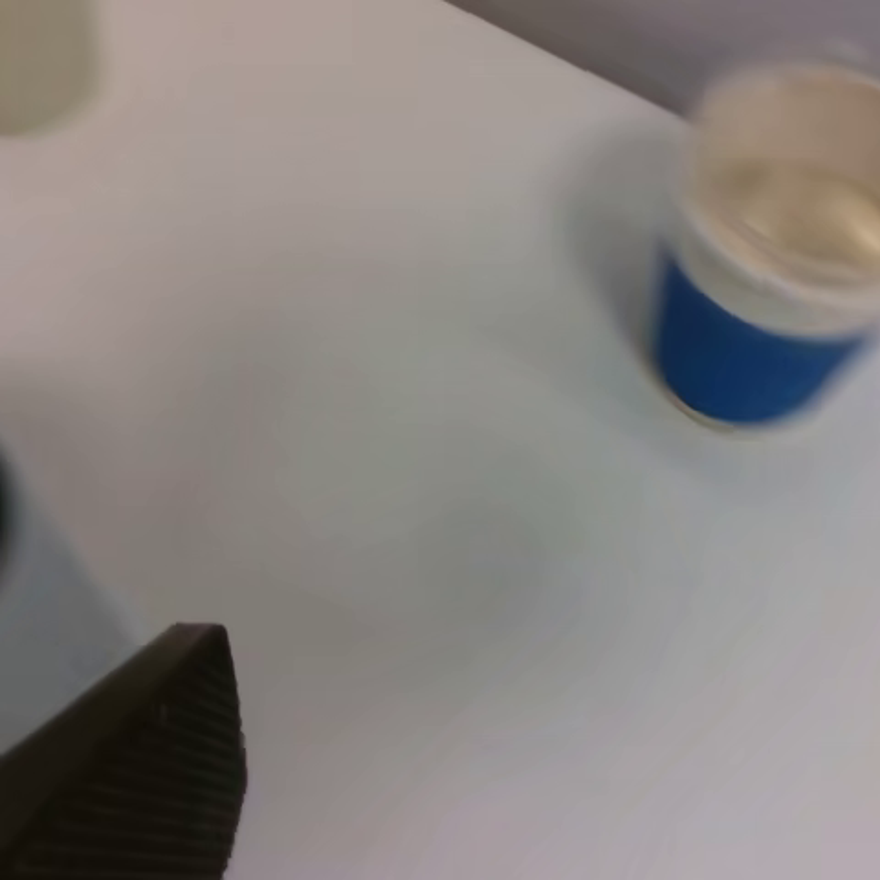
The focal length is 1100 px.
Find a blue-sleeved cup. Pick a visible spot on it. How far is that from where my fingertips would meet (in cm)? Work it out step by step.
Where the fingertips would meet: pixel (624, 730), depth: about 12.0 cm
Blue-sleeved cup: pixel (825, 193), depth: about 28.5 cm
Ahead = object depth - fingertip depth = 28.5 - 12.0 = 16.5 cm
Right of the fingertips: about 5.8 cm
Down from the fingertips: about -9.6 cm
Total distance = sqrt(ahead^2 + right^2 + down^2) = sqrt(16.5^2 + 5.8^2 + (-9.6)^2) = 20.0 cm
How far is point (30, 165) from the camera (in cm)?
34.6
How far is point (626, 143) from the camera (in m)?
0.380
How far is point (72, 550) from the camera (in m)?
0.283
